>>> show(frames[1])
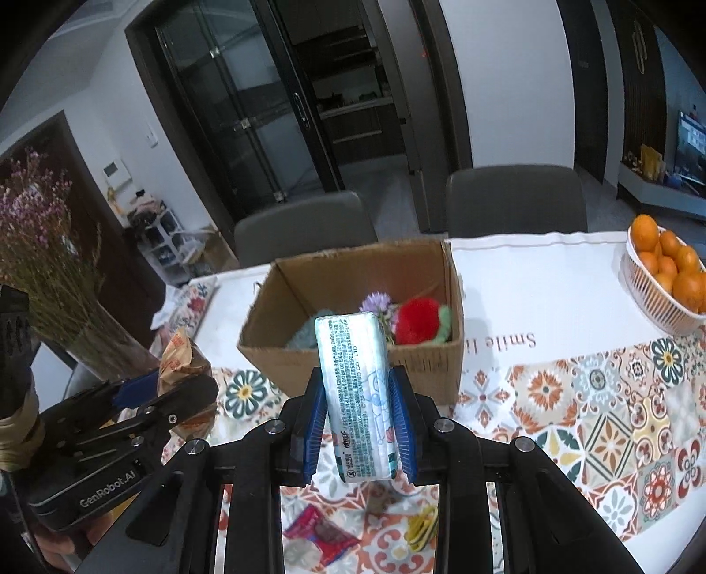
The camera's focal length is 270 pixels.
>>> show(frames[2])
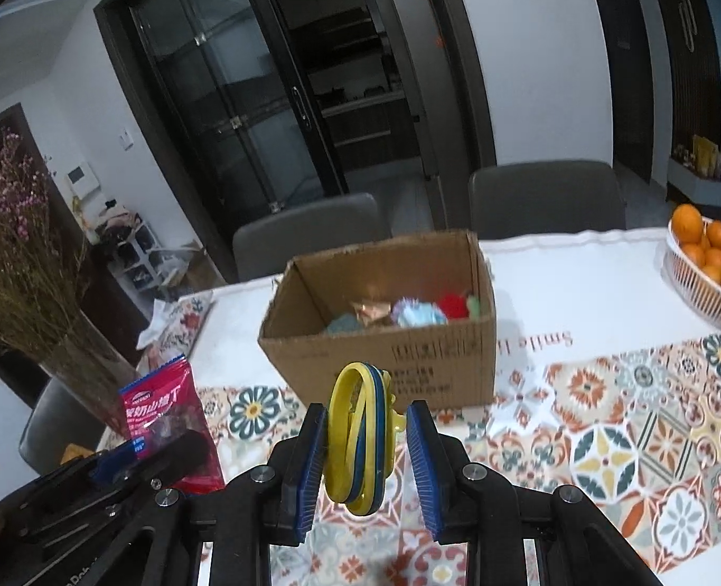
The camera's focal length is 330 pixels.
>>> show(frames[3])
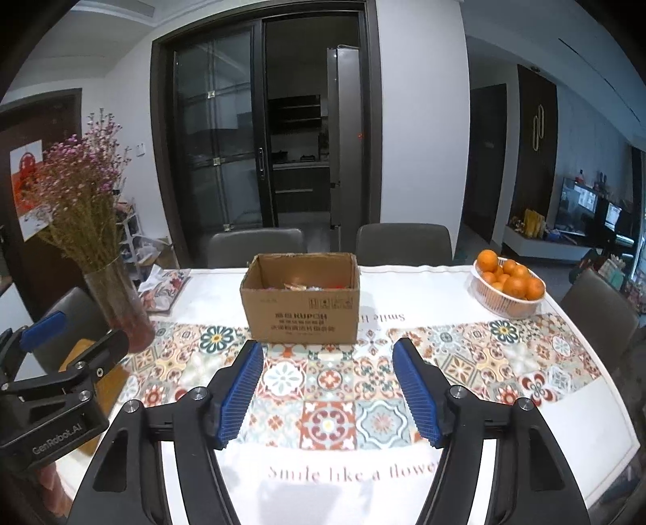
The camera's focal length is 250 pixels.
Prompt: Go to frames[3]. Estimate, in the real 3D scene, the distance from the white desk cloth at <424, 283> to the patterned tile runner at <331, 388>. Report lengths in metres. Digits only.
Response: 0.453

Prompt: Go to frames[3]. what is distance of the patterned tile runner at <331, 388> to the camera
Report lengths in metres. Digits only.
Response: 0.439

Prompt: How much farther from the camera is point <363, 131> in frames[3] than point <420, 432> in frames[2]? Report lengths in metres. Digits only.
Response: 1.361

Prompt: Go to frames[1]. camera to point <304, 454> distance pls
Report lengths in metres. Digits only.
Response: 0.070

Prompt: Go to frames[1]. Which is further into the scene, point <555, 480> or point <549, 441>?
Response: point <549, 441>

